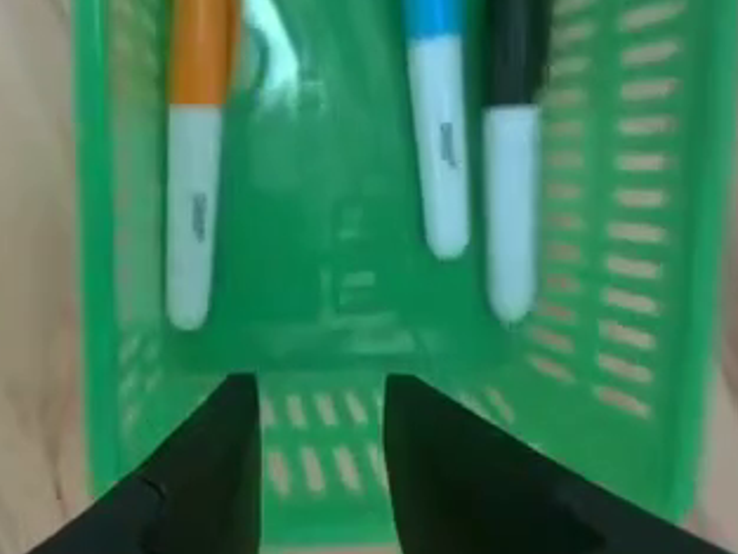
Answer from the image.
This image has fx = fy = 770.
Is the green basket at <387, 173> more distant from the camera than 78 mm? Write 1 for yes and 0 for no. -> 1
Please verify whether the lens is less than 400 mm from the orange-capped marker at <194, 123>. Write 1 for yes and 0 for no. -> 1
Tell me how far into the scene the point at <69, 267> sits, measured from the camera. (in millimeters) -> 175 mm
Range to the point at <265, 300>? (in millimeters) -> 185 mm
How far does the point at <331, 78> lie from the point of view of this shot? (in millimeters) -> 181 mm
